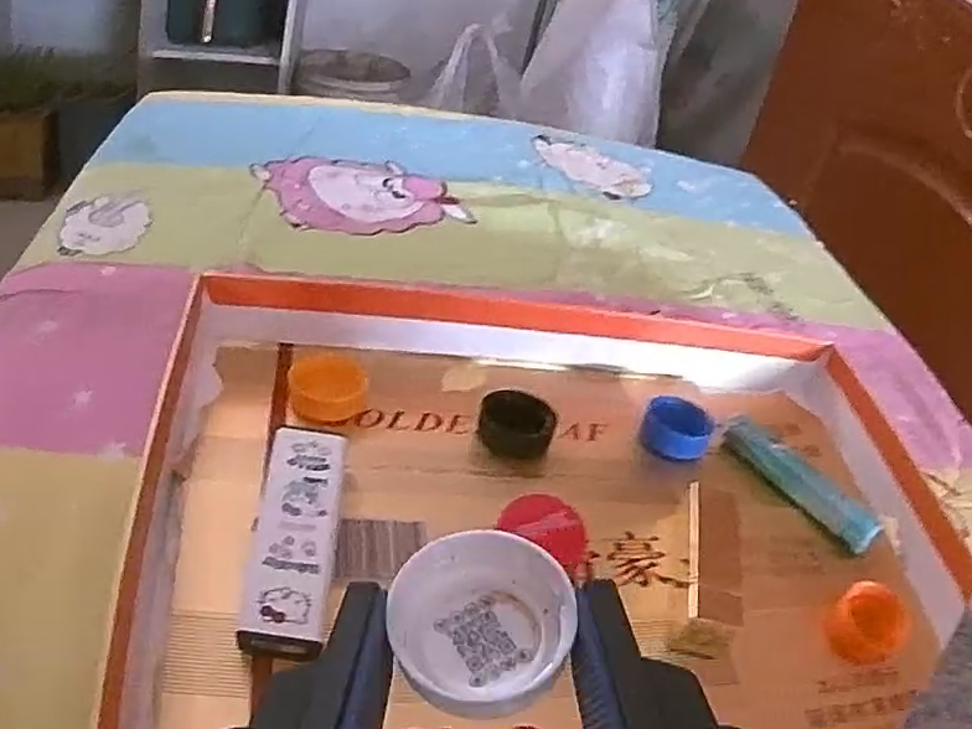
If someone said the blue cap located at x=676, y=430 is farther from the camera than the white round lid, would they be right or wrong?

right

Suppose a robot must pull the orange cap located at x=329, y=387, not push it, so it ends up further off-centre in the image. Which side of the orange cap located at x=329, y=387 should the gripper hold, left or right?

left

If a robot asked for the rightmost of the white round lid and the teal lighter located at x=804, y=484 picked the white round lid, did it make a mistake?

yes

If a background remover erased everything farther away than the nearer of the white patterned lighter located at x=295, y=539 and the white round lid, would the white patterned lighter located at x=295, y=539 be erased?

yes

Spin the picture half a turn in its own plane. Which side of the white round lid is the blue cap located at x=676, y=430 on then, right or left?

left

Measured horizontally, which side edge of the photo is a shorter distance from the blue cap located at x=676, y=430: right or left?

right

